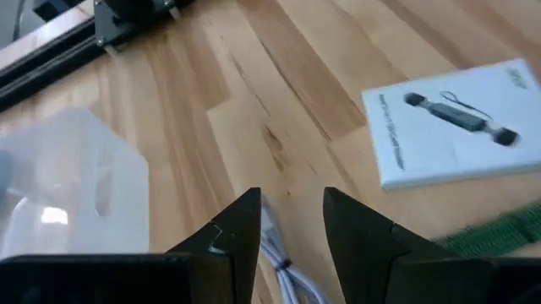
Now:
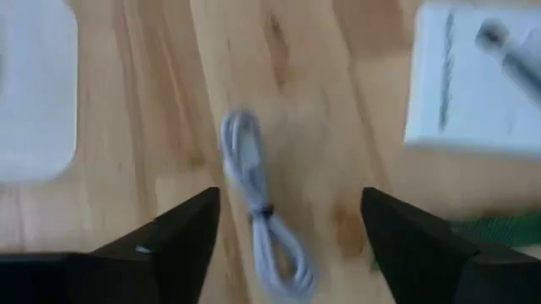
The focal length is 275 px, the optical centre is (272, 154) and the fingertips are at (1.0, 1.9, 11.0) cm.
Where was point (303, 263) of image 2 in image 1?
[323, 300]
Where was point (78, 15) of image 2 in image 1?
[148, 159]
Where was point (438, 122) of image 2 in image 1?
[397, 166]
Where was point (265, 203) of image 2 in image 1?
[284, 259]
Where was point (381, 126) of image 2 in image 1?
[361, 181]
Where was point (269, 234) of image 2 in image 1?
[290, 284]
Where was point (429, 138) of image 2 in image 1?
[396, 179]
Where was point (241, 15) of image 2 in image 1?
[246, 131]
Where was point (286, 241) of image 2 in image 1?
[304, 285]
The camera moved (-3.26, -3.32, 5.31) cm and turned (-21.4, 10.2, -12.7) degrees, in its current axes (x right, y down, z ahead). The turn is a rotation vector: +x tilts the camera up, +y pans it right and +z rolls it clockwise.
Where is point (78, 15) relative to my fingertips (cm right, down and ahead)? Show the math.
Match in image 1: (148, 159)
Lens distortion: small
Without the rotation = (148, 159) rotated by (21.4, -10.2, 12.7) degrees = (83, 6)
Shift in y = 6 - 15 = -9 px, too small to triangulate
Estimated depth ≈ 18.1 cm
Right of the camera ≈ -13.0 cm
Down from the camera ≈ -9.3 cm
Offset = (right, down, depth) - fingertips = (-13.0, -9.3, 18.1) - (1.0, 1.9, 11.0) = (-14.0, -11.2, 7.1) cm
Between the fingers? no
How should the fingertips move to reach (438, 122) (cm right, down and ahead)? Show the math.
Match in image 1: (397, 166)
Lens distortion: small
Without the rotation = (397, 166) rotated by (21.4, -10.2, 12.7) degrees = (351, 85)
Shift in x = 351 - 438 = -87 px
Pixels from centre = 351 - 272 = 79 px
Depth = (focal length · move right - pixels from centre · move ahead) / shift = (275 · (-3.26) - 79 · 5.31) / (-87) = (-896.5 - 419.49) / (-87) = -1315.99 / (-87) = 15.1 cm
Right of the camera = (x - centre x) · depth / focal length = (438 - 272) · 15.1 / 275 = 9.1 cm
Down from the camera = (y - centre y) · depth / focal length = (122 - 154) · 15.1 / 275 = -1.8 cm
Offset = (right, down, depth) - fingertips = (9.1, -1.8, 15.1) - (1.0, 1.9, 11.0) = (8.1, -3.7, 4.1) cm
Between the fingers? no
